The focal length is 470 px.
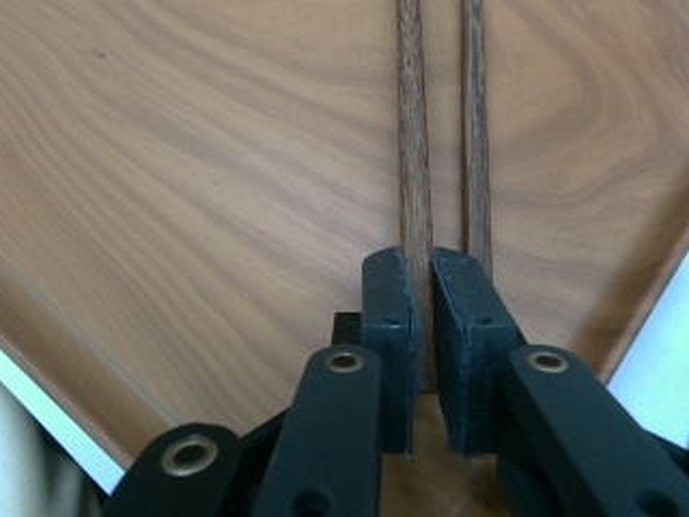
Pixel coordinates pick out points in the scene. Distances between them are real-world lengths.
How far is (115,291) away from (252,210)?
0.131 feet

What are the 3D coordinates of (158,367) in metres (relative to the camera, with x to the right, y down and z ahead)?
(-0.044, 0.026, 0.114)

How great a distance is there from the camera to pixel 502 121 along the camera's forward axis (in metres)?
0.13

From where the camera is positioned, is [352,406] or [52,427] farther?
[52,427]

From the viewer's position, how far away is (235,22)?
144 mm

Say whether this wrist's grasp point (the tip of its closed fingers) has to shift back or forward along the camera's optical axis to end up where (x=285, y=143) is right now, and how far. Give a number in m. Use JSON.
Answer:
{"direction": "forward", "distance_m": 0.018}

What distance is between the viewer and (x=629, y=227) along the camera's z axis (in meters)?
0.11

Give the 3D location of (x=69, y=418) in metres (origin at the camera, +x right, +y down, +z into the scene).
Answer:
(-0.063, 0.037, 0.110)

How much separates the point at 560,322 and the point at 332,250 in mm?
58

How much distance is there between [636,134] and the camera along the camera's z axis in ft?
0.40

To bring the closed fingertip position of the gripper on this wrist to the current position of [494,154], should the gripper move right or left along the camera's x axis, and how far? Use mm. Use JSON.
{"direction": "right", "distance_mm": 24}

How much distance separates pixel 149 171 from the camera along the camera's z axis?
0.429ft

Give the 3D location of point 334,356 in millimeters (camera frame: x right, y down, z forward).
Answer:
(-1, 15, 73)

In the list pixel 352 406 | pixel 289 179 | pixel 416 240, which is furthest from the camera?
pixel 289 179

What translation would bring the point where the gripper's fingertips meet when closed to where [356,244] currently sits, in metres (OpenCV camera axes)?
(-0.013, -0.012, 0.008)

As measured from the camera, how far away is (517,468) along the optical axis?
0.07 meters

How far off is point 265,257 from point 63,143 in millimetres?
69

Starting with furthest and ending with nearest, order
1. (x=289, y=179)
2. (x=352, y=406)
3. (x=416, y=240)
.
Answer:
(x=289, y=179), (x=416, y=240), (x=352, y=406)

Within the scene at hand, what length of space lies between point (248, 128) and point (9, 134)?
6.9cm

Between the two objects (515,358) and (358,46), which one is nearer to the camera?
(515,358)

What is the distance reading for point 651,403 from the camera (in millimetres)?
104

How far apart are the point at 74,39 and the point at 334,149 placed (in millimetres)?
90

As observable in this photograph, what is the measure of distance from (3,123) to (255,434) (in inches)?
5.08

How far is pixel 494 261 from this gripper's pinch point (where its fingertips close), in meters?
0.02

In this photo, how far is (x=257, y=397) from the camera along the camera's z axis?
4.32 inches

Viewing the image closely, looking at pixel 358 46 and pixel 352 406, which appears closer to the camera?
pixel 352 406

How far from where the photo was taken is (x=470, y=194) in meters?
0.12
